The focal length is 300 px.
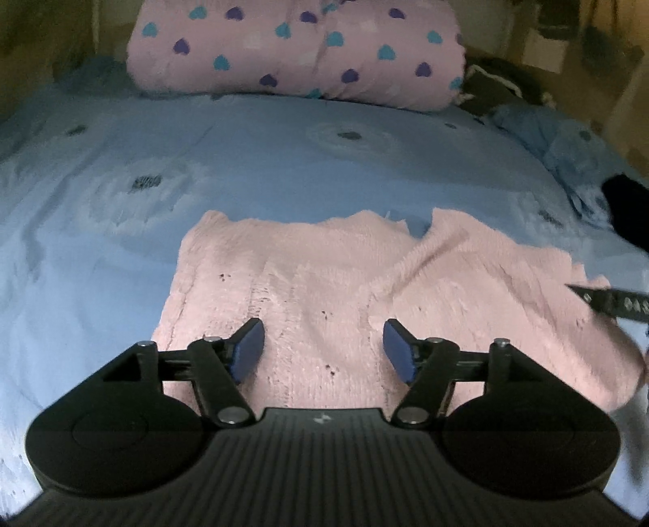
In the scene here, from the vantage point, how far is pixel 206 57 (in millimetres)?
555

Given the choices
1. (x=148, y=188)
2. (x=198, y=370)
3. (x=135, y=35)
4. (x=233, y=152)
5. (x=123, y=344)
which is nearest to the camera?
(x=198, y=370)

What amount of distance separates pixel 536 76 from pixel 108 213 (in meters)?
1.473

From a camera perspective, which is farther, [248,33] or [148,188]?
[248,33]

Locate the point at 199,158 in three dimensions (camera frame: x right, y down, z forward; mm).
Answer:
(-177, -142, 394)

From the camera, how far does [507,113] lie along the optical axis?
0.781 meters

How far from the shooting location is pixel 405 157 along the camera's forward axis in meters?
0.490

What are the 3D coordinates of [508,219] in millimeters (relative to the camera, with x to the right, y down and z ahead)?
(266, -55, 375)

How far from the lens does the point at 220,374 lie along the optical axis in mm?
80

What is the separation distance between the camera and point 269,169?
387 mm

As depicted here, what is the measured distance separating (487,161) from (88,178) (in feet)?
2.366

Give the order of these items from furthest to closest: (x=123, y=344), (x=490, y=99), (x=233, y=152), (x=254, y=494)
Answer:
(x=490, y=99) > (x=233, y=152) > (x=123, y=344) > (x=254, y=494)

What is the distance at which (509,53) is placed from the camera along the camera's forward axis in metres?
0.980

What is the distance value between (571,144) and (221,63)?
0.943 m

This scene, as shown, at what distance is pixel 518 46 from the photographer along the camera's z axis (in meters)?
0.922

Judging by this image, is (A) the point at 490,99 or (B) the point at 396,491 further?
(A) the point at 490,99

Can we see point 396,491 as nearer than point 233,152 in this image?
Yes

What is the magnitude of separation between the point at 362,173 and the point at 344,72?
382 mm

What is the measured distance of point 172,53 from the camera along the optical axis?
53.2cm

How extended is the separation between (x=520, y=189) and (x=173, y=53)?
0.803 meters

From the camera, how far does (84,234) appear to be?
253 millimetres

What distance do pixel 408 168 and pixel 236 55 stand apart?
1.555 feet

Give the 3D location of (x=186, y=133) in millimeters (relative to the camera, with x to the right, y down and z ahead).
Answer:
(-237, -215, 461)
